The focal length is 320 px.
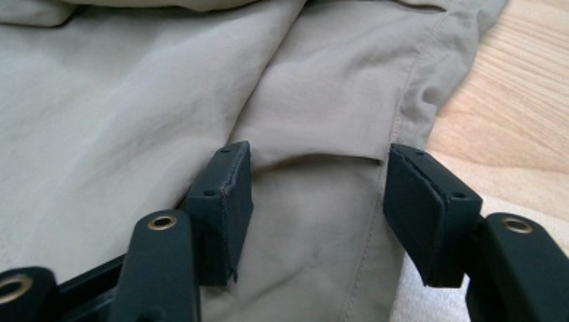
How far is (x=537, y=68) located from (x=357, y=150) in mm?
110

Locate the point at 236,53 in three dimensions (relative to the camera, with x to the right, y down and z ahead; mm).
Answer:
(-18, -40, 118)

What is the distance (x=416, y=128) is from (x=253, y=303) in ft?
0.249

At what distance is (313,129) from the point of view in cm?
10.7

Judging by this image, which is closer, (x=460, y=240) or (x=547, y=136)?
(x=460, y=240)

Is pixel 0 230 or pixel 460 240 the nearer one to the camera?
pixel 460 240

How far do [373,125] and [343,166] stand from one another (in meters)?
0.019

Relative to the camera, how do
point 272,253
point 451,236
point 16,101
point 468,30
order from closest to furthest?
point 451,236, point 272,253, point 16,101, point 468,30

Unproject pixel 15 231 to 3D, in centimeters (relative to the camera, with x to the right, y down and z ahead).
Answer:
(-7.7, 2.0, 9.3)

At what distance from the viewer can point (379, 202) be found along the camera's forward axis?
9.5 centimetres

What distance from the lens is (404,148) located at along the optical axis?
0.091 m

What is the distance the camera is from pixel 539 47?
149 mm

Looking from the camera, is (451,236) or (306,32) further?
(306,32)

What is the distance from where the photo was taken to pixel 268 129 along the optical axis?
0.358 ft

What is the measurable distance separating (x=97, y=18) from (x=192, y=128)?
0.092 metres

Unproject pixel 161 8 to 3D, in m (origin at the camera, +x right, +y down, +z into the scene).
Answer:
(-0.058, -0.072, 0.150)

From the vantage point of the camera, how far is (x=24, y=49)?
5.39 inches

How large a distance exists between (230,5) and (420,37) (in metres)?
0.085

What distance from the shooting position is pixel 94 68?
5.15 inches

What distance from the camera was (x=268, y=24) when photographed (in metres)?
0.130

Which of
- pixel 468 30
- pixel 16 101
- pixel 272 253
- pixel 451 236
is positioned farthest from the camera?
pixel 468 30

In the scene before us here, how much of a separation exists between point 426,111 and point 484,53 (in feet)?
0.216

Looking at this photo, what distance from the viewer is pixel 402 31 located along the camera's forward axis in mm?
138
